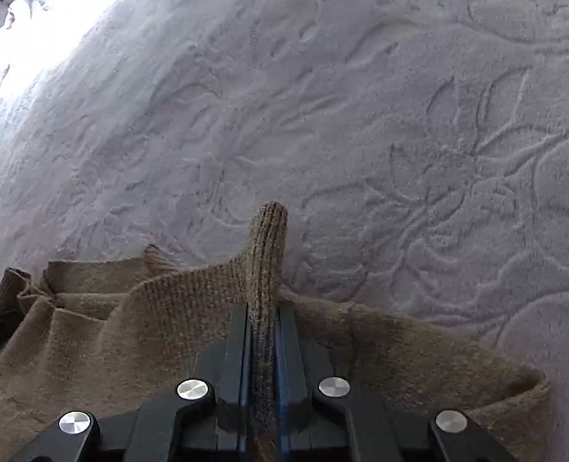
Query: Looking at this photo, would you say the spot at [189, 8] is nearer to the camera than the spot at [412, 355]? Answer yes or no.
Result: no
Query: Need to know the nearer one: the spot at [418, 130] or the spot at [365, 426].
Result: The spot at [365, 426].
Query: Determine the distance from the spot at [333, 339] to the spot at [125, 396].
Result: 0.098 m
